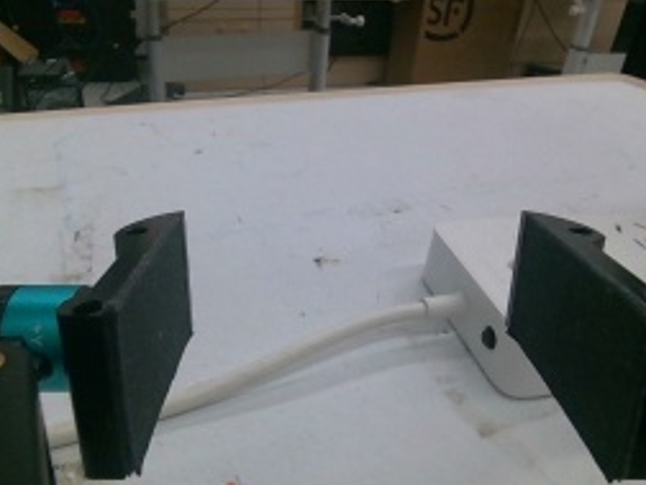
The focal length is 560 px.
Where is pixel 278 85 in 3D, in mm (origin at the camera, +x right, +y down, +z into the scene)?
(-179, -620, 2206)

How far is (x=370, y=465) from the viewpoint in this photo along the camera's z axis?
18.5cm

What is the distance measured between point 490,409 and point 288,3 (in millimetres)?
2416

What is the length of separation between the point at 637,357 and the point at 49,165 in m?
0.366

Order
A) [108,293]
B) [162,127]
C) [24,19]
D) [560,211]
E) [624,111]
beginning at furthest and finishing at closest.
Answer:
[24,19] → [624,111] → [162,127] → [560,211] → [108,293]

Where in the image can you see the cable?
(273, 368)

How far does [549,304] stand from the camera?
9.8 centimetres

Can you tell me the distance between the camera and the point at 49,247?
0.279 metres

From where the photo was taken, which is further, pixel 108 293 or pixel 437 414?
pixel 437 414

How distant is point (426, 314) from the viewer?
0.234 metres

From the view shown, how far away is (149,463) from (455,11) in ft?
8.984

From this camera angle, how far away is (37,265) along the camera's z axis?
26.5 centimetres

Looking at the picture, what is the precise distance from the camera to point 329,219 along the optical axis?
1.064ft

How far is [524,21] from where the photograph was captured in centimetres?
277.2

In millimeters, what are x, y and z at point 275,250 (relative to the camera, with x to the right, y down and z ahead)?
(-25, 4, 292)

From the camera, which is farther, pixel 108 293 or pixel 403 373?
pixel 403 373

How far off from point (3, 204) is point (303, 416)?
0.738 feet

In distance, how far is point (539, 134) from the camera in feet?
1.560
